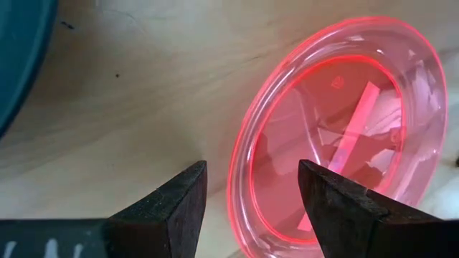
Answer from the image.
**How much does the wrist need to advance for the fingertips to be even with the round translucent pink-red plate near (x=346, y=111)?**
About 3.8 cm

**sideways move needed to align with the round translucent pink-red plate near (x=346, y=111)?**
Right by 5.9 cm

